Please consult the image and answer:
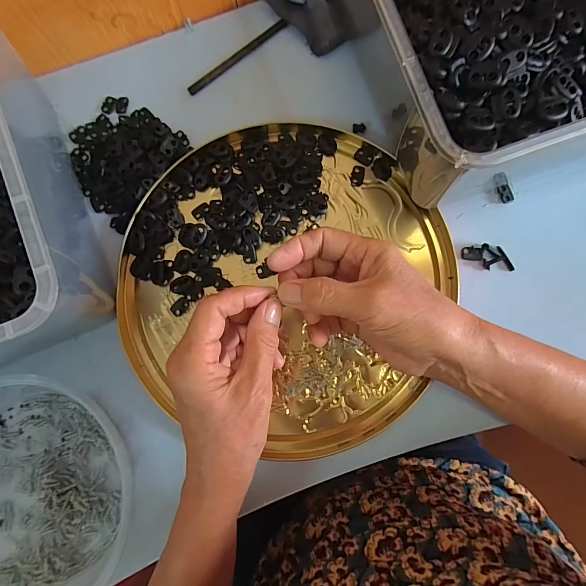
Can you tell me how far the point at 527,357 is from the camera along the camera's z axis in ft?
0.743

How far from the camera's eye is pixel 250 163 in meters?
0.345

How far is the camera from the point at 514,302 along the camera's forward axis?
32.7cm

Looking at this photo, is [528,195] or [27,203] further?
[528,195]

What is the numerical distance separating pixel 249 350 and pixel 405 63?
7.57 inches

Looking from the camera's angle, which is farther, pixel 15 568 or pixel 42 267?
pixel 15 568

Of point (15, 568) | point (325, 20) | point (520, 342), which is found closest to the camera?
point (520, 342)

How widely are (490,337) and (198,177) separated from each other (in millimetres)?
280

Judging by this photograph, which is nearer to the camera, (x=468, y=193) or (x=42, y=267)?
(x=42, y=267)

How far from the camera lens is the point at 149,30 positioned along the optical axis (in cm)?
37.4

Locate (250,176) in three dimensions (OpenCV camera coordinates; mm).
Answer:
(-40, -111, 345)

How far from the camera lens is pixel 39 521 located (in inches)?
12.00

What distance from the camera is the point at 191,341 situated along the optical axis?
218 mm

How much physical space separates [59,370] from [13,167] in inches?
7.89

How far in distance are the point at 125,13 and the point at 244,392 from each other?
37.9 centimetres

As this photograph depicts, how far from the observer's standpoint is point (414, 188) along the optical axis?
332 millimetres

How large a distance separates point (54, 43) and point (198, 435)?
1.304 feet

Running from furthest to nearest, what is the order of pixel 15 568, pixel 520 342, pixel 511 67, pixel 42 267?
pixel 15 568, pixel 511 67, pixel 520 342, pixel 42 267

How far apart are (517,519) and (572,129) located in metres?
0.346

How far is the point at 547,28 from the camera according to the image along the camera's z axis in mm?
278

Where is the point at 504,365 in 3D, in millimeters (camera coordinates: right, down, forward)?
(131, 45, 224)

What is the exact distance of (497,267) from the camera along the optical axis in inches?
12.90

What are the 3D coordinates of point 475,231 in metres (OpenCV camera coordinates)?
(0.168, -0.057, 0.334)
